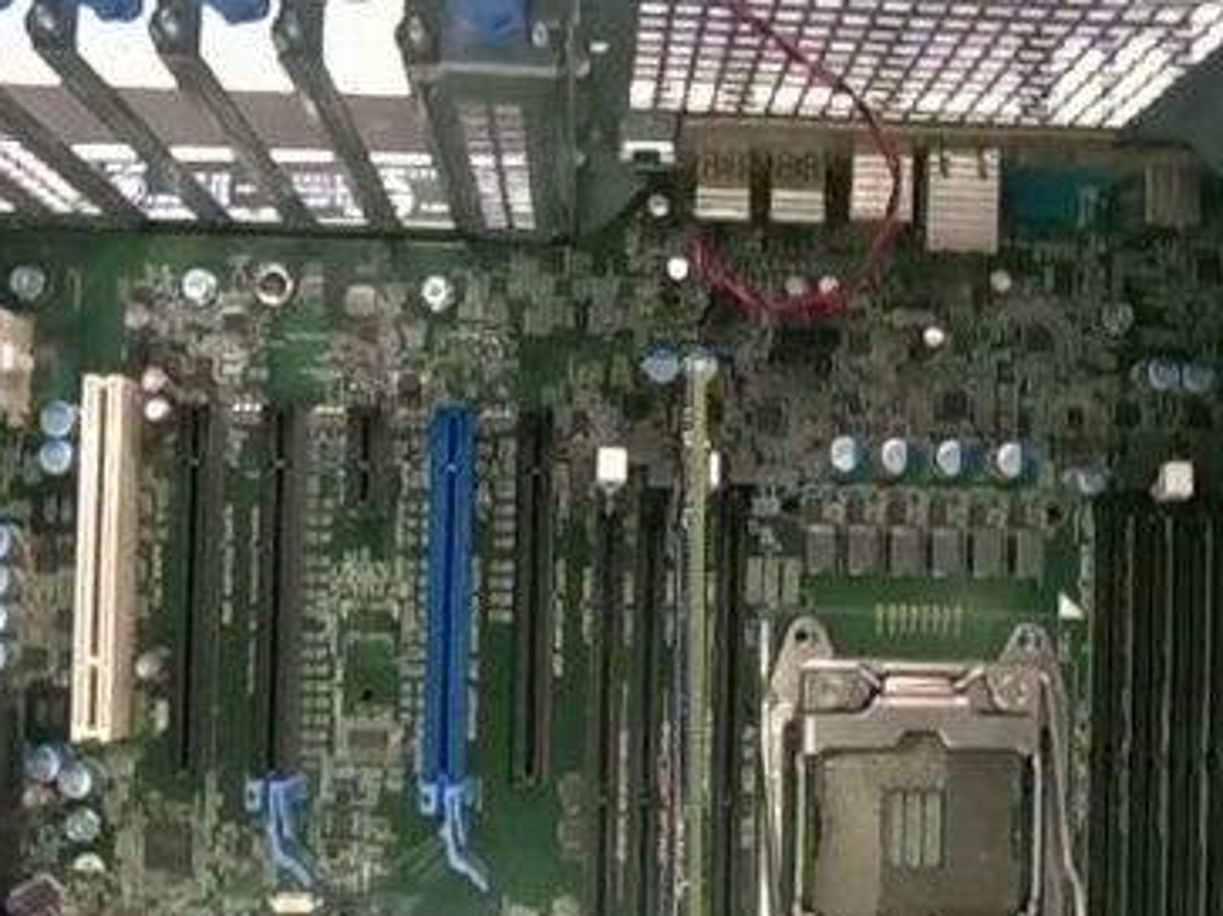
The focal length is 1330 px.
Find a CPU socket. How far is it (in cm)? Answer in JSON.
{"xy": [918, 870], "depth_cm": 32.9}
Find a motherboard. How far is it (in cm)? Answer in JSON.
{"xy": [537, 651], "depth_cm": 32.8}
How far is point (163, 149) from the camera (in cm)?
27.0
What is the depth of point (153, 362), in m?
0.326
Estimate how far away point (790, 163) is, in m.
0.315
